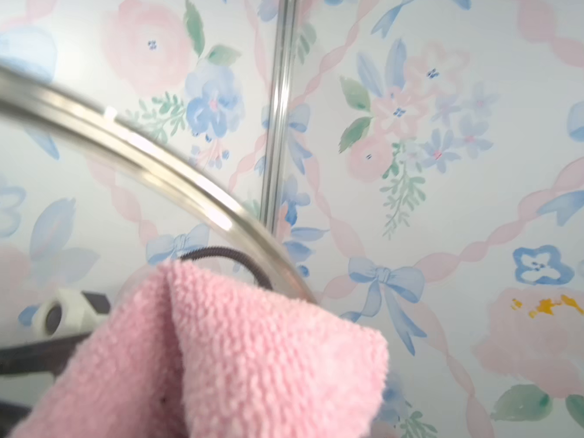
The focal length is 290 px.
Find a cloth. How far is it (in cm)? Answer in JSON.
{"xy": [226, 357], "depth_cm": 5.9}
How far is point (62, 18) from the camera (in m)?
0.40
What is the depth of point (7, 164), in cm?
37.3
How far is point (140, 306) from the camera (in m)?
0.07
